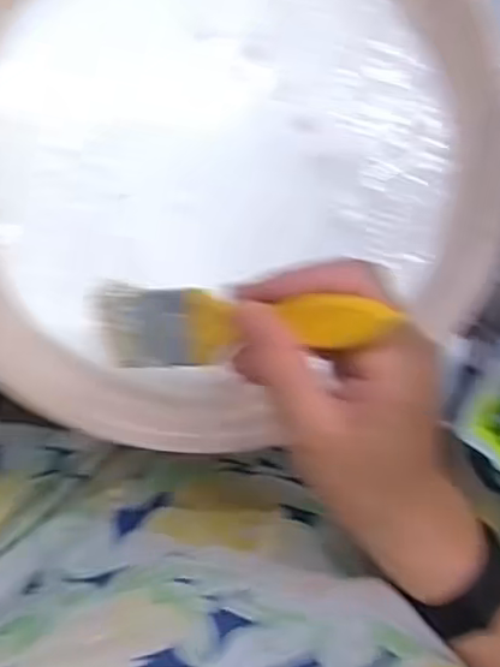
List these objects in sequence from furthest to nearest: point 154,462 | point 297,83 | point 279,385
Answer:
point 154,462 → point 297,83 → point 279,385

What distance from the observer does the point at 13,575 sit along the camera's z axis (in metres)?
0.449

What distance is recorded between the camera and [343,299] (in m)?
0.291

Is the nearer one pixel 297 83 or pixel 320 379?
pixel 320 379

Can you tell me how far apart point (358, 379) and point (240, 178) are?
0.620ft

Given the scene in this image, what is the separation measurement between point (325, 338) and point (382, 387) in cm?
2.9

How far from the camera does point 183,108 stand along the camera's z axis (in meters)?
0.440

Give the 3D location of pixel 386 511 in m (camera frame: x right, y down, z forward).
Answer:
(0.056, 0.072, 0.310)

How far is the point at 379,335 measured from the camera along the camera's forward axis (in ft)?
0.931

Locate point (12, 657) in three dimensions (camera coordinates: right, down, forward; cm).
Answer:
(-9.1, 12.5, 30.7)

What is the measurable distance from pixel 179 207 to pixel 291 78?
0.096 m

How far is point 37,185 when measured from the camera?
0.446 m

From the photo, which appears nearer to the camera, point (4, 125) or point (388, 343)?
point (388, 343)

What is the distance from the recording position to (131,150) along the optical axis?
44.5 cm

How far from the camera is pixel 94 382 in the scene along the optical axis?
399 millimetres

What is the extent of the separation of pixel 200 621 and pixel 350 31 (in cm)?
31.6

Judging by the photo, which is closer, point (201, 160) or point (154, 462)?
point (201, 160)

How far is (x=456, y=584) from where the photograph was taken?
1.064 feet

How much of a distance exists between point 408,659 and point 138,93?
0.323m

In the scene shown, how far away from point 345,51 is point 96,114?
0.469 ft

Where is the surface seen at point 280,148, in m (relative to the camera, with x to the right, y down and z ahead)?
(0.018, -0.104, 0.436)

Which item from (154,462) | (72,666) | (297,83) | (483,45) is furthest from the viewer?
(154,462)

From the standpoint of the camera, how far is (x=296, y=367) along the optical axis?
0.999 ft
